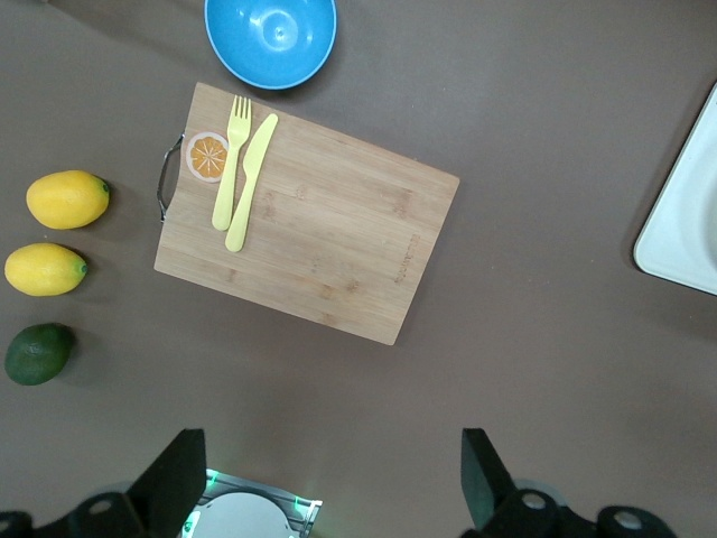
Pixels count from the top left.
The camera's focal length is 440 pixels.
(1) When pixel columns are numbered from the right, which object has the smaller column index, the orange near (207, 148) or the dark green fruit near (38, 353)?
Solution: The orange
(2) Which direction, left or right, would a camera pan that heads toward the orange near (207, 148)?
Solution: Left
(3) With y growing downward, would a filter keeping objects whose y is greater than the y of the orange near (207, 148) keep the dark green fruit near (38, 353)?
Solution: Yes
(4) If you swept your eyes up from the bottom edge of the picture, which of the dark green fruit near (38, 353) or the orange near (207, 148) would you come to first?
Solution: The dark green fruit
